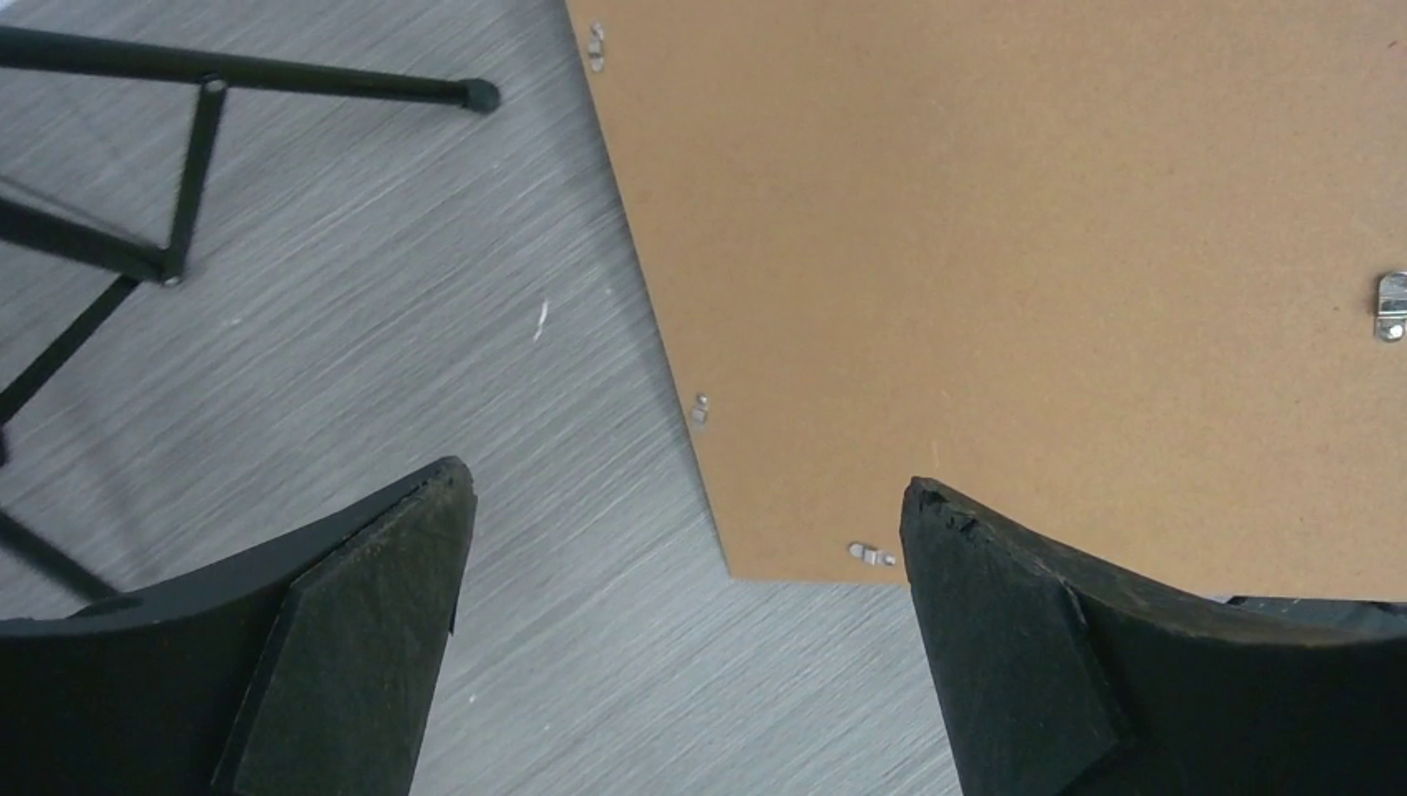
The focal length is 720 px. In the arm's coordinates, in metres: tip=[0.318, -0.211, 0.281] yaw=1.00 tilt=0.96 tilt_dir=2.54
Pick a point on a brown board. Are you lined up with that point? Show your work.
Brown board: at (1017, 223)
Spot straight below the gripper: (676, 469)
Gap right in the picture ≈ 0.130 m
Gap up in the picture ≈ 0.098 m
Picture right, in the arm's axes = (cos(yaw), sin(yaw)) = (cos(1.00), sin(1.00)) = (0.540, 0.841)
Picture up, in the arm's axes = (-sin(yaw), cos(yaw)) = (-0.841, 0.540)
Move = gap right × picture right + gap up × picture up = 0.130 × (0.540, 0.841) + 0.098 × (-0.841, 0.540) = (-0.012, 0.162) m
Goal = tip + move = (0.318, -0.211) + (-0.012, 0.162) = (0.306, -0.049) m
Distance to move = √((-0.012)² + 0.162²) = 0.162 m
Lined up (within 0.02 m)? 0.162 ≥ 0.02, so no
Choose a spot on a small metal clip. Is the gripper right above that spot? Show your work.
Small metal clip: at (1394, 282)
Spot straight below the gripper: (676, 469)
Gap right in the picture ≈ 0.224 m
Gap up in the picture ≈ 0.062 m
Picture right, in the arm's axes = (cos(yaw), sin(yaw)) = (cos(1.00), sin(1.00)) = (0.540, 0.841)
Picture up, in the arm's axes = (-sin(yaw), cos(yaw)) = (-0.841, 0.540)
Move = gap right × picture right + gap up × picture up = 0.224 × (0.540, 0.841) + 0.062 × (-0.841, 0.540) = (0.069, 0.222) m
Goal = tip + move = (0.318, -0.211) + (0.069, 0.222) = (0.387, 0.011) m
Distance to move = √(0.069² + 0.222²) = 0.232 m
Lined up (within 0.02 m)? 0.232 ≥ 0.02, so no
